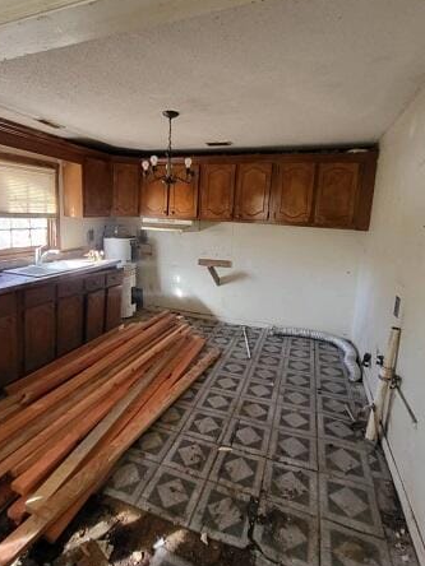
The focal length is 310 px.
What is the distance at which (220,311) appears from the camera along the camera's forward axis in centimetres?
450

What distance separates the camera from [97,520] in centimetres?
164

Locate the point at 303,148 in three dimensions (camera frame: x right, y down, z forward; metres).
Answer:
(1.02, -1.56, 3.45)

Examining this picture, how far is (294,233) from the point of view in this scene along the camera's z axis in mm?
3949

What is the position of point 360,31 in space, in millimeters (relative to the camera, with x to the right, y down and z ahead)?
(614, -1058, 1234)

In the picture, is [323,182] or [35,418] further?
[323,182]

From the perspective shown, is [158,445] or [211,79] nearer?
[211,79]

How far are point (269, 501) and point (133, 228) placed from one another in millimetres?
3778

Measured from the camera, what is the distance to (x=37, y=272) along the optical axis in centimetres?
300

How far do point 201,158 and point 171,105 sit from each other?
1612 millimetres

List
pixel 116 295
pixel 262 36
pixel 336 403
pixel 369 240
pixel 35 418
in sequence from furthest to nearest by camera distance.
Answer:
pixel 116 295 > pixel 369 240 > pixel 336 403 > pixel 35 418 > pixel 262 36

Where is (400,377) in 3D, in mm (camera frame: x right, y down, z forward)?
(1125, 557, 1968)

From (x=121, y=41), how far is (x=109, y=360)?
245 centimetres

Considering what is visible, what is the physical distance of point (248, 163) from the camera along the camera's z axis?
357cm

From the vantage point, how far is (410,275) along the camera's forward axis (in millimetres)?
1883

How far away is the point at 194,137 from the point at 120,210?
4.98 feet

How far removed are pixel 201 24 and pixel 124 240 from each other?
10.8ft

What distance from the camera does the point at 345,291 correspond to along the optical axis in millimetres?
3892

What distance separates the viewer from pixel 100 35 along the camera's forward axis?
71 centimetres

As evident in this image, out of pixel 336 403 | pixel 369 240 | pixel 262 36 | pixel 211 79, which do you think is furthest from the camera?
pixel 369 240

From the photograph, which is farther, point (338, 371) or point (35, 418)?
point (338, 371)

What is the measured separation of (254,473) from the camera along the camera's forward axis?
201 cm

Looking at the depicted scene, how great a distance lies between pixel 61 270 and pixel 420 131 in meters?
3.13
